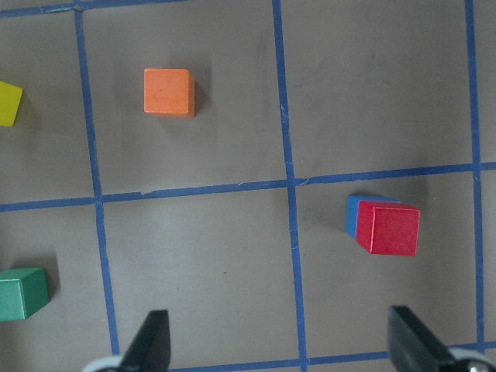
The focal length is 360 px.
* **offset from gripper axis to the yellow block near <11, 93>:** 0.30 metres left; 0.14 metres up
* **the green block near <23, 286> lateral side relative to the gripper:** left
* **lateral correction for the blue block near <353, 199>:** 0.11 metres right
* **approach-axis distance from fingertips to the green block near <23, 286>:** 0.25 metres
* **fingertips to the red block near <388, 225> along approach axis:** 0.20 metres
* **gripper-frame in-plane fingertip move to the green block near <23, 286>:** 0.28 metres left; 0.09 metres down
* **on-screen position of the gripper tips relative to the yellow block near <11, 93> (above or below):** below
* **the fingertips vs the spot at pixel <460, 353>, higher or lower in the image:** higher
